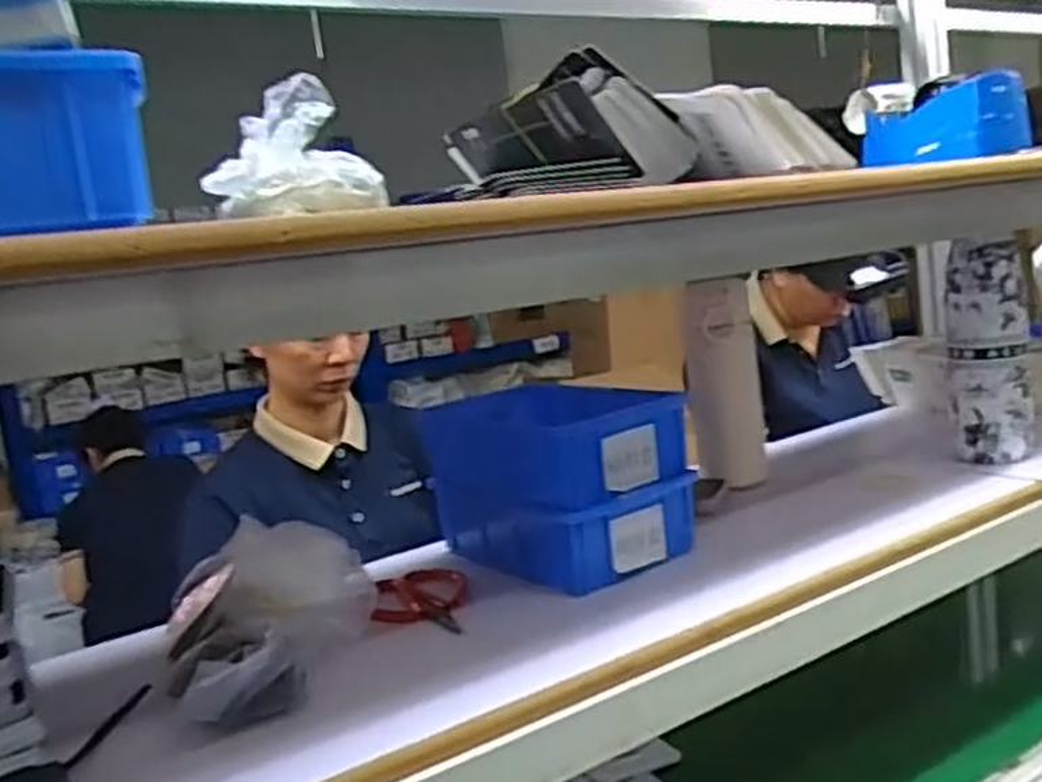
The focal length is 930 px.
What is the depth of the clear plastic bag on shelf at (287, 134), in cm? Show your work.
Edge pixels: (199, 181), (386, 181)
Physical span ≈ 9.0 cm
Span in the image = 386 - 199 = 187 px
Depth = focal length × physical span / span in the image = 930 × 9.0 / 187 = 44.8 cm
